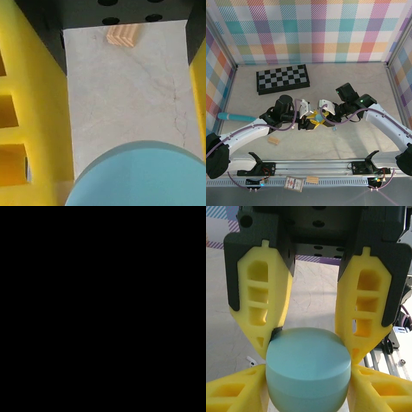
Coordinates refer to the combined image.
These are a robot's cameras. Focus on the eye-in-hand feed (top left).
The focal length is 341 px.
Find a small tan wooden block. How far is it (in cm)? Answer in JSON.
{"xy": [124, 34], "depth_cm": 35.9}
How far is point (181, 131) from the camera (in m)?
0.326
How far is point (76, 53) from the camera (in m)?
0.371
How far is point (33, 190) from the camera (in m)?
0.076
